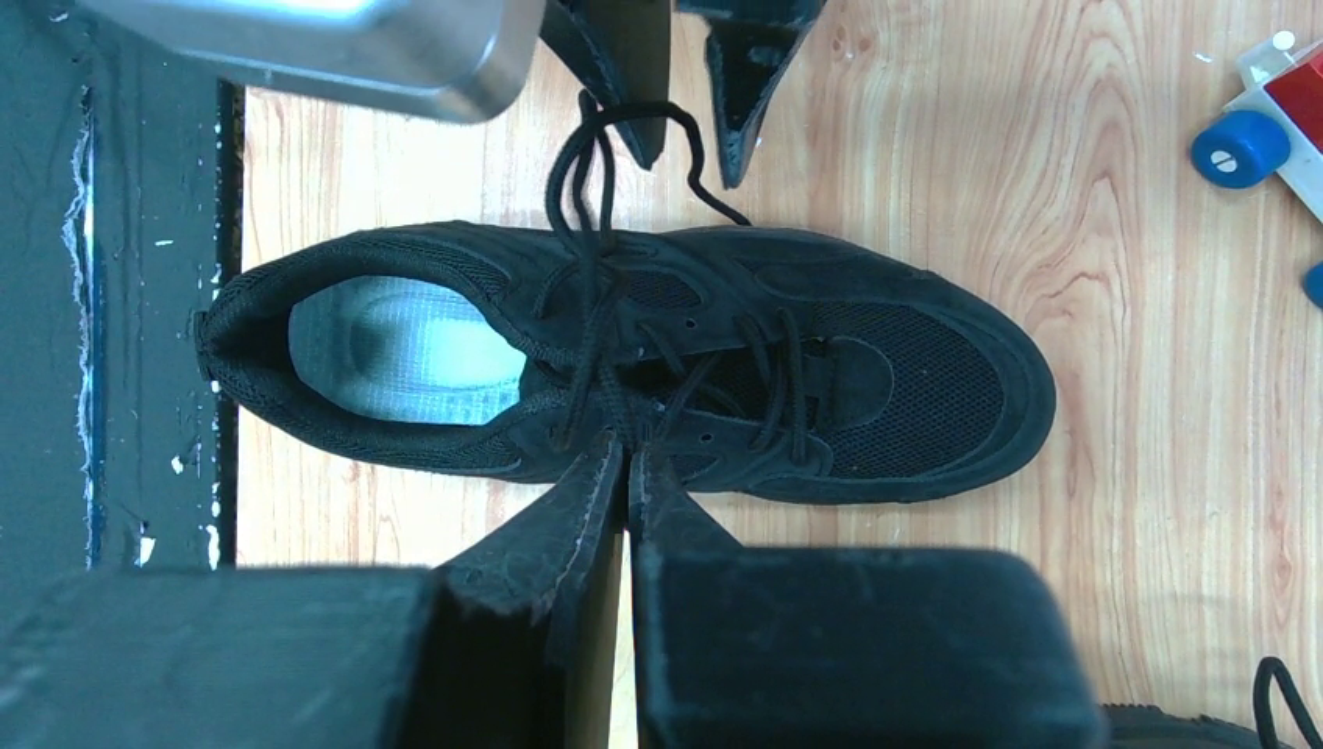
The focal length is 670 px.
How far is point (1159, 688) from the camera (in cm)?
26.4
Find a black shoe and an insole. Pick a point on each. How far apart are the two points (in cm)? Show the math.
Black shoe: pixel (829, 383), depth ~ 20.9 cm
Insole: pixel (401, 354), depth ~ 24.7 cm
Gap across the image ~ 14.8 cm
Depth gap = 24.7 - 20.9 = 3.8 cm
Total distance = sqrt(gap across the image**2 + depth gap**2) = sqrt(14.8**2 + 3.8**2) = 15.3 cm
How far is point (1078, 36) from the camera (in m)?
0.266
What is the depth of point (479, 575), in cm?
7.4
